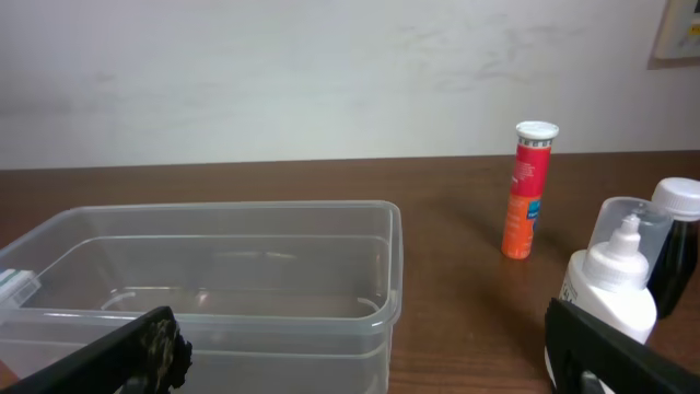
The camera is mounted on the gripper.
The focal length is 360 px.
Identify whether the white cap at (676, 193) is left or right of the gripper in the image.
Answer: right
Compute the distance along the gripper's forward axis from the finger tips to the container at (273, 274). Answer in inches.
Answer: approximately 8in
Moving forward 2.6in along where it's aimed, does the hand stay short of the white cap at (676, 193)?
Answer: yes
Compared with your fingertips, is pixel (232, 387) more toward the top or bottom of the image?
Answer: bottom
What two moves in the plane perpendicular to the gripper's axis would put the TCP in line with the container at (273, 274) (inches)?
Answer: 3in left / 5in down
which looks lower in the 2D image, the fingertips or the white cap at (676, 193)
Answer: the fingertips
